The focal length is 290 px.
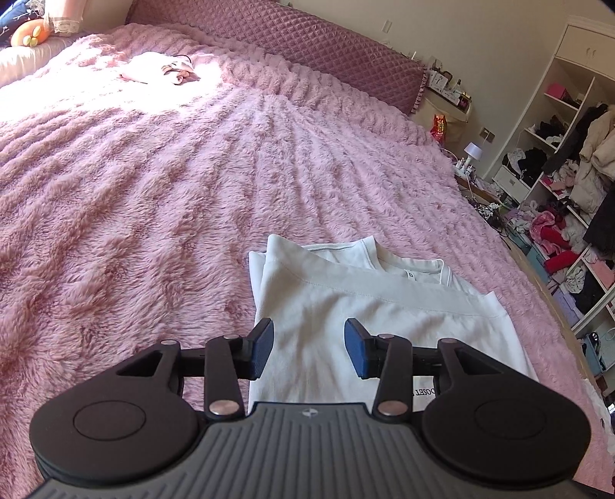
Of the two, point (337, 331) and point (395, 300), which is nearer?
point (337, 331)

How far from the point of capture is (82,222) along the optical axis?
257 millimetres

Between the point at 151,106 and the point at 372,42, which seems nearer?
the point at 151,106

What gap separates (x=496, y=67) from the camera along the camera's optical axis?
1.59m

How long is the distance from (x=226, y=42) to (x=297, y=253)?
1.58m

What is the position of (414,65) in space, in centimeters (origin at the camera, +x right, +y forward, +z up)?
(71.1, 151.1, 127.5)

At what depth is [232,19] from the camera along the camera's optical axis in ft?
4.01

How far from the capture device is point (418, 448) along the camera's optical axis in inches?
1.70

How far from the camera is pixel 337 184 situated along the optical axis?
631mm

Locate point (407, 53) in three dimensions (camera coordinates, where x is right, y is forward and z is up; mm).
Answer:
(714, 1602, 1468)

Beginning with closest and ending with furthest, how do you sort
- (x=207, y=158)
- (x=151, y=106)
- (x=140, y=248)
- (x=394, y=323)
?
1. (x=140, y=248)
2. (x=394, y=323)
3. (x=207, y=158)
4. (x=151, y=106)

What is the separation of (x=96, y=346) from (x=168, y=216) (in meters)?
0.19

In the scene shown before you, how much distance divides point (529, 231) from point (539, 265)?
30.5cm

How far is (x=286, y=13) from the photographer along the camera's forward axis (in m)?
1.26

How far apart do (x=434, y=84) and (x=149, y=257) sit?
81.07 inches

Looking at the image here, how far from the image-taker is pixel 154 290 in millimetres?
249

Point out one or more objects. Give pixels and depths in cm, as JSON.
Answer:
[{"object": "pink fleece blanket", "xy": [154, 191], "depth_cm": 35.8}]

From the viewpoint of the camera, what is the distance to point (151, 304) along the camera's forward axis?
0.24 meters
